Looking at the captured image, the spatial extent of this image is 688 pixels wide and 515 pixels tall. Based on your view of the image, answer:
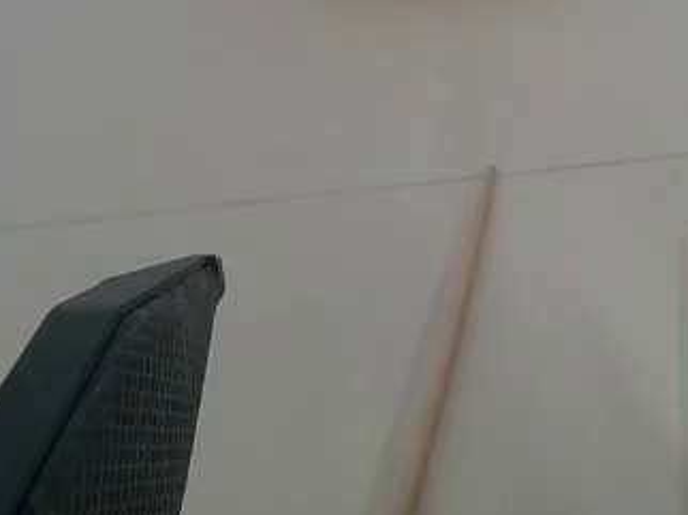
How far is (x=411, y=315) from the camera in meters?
0.27

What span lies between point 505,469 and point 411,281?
0.265ft

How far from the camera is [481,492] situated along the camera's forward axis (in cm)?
21.9

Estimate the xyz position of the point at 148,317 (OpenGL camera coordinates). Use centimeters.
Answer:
(-1.8, -0.6, -8.1)

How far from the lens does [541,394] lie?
0.24 metres

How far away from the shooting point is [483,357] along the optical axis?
25.4 centimetres

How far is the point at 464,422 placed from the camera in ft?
0.78

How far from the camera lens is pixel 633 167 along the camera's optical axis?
32.0cm

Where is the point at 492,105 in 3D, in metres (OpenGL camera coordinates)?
(0.066, 0.067, -0.368)

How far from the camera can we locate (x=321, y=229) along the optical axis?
1.027 ft

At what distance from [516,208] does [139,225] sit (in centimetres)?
14.3

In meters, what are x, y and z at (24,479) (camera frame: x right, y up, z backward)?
(-0.022, -0.015, -0.062)

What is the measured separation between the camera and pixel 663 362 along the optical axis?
0.24 m

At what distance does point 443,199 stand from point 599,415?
11.3cm

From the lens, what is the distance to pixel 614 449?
0.731 ft

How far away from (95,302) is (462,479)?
160mm
